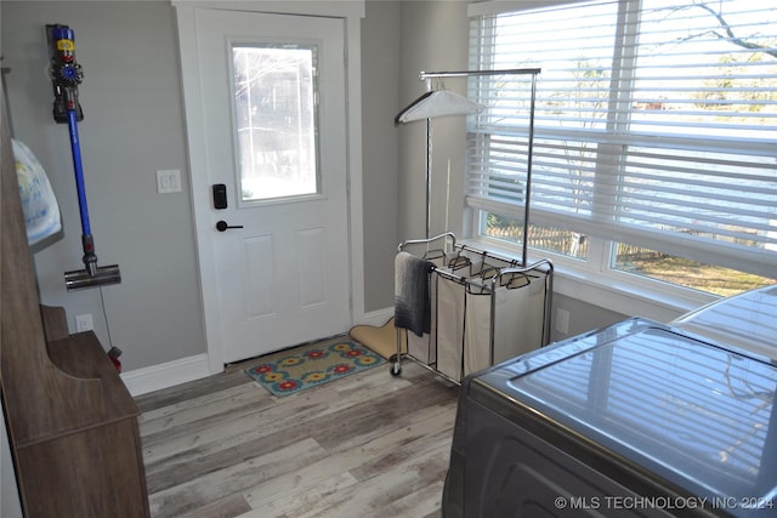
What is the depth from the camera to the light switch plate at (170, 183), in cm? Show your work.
Opposite edges: (156, 181), (181, 181)
Real size across the line of sight: about 13.0 cm
Size in pixels = 181 - 156 = 25 px
Focal length: about 580 px
Depth = focal length * real size / size in pixels = 580 * 13.0 / 25 = 301.6 cm
